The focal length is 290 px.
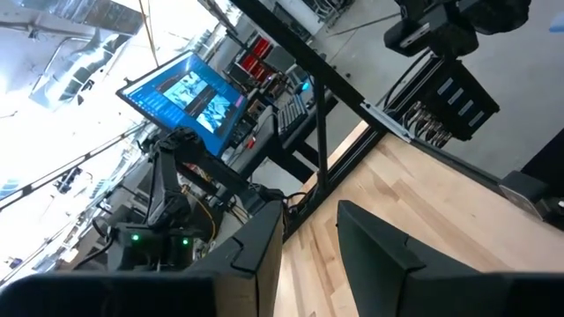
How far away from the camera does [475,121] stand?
71.4 centimetres

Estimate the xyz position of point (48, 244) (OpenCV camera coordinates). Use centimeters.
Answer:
(-354.1, 124.8, 423.4)

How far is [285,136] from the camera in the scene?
123.9cm

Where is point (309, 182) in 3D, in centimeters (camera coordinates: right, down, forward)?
(8.0, 6.8, 91.0)

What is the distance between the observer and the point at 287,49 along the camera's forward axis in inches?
25.46

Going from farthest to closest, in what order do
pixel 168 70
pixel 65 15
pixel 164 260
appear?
pixel 65 15
pixel 168 70
pixel 164 260

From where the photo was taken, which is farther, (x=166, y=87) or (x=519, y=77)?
(x=519, y=77)

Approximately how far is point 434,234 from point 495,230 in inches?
3.40

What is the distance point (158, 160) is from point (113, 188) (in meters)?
4.929

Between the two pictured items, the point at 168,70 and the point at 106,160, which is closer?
the point at 168,70

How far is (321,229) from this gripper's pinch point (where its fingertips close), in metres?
0.619

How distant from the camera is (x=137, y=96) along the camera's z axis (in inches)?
39.77

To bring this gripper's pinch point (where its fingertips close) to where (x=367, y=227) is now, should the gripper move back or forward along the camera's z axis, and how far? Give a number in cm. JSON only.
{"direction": "back", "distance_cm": 2.9}

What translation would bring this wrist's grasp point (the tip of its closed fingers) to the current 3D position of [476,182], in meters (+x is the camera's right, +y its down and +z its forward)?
(0.281, 0.013, 0.319)

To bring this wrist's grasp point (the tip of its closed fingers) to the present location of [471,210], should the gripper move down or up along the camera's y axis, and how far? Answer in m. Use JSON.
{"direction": "down", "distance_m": 0.052}

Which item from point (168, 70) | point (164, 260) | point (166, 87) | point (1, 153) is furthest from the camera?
point (1, 153)

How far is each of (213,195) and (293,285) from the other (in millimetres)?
826

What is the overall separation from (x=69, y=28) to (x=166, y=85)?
10.584 ft

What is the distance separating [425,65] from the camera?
0.742 meters

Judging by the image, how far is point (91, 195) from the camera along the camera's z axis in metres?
4.530

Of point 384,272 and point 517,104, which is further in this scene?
point 517,104

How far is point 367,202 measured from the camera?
2.044 ft

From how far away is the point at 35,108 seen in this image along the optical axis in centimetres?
344.4

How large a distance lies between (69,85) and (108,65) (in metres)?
0.624

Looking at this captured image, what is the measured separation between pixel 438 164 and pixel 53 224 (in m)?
5.421

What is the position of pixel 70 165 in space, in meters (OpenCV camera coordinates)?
(-3.298, 0.072, 4.354)

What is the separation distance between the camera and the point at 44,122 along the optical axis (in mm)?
3623
